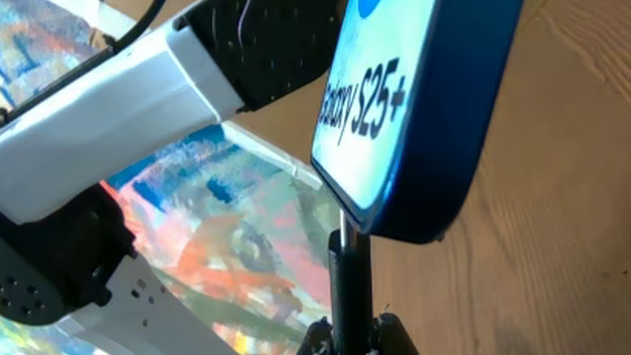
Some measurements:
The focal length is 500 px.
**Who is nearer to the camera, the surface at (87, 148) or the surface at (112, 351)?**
The surface at (87, 148)

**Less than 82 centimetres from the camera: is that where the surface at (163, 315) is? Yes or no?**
Yes

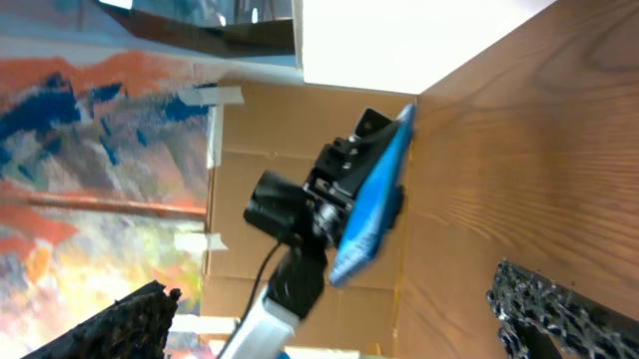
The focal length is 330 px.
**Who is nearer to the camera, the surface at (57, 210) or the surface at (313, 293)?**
The surface at (313, 293)

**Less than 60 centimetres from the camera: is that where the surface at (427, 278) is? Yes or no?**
No

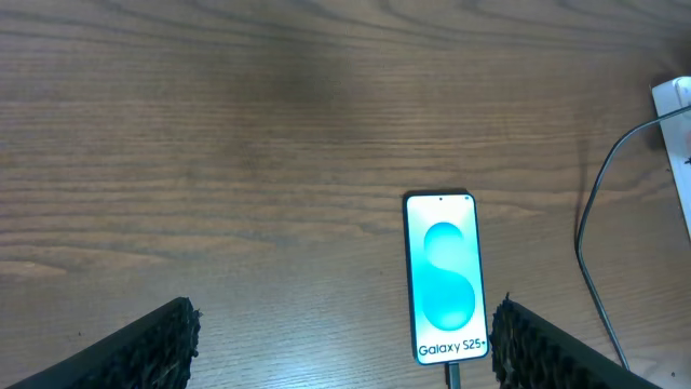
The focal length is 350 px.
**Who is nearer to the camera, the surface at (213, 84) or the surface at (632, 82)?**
The surface at (213, 84)

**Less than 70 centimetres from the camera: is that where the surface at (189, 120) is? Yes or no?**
Yes

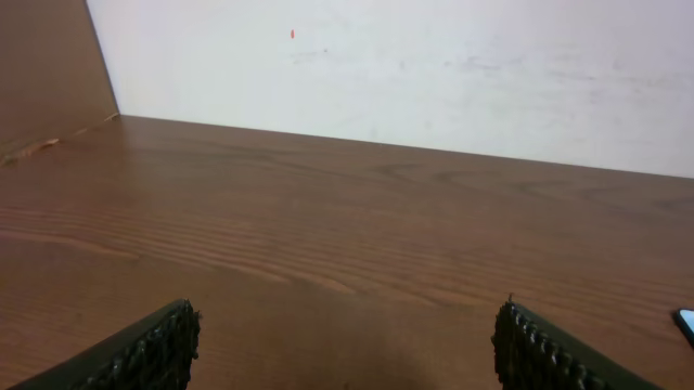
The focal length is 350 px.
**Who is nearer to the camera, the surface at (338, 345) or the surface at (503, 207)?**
The surface at (338, 345)

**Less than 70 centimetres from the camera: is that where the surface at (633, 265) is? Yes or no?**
Yes

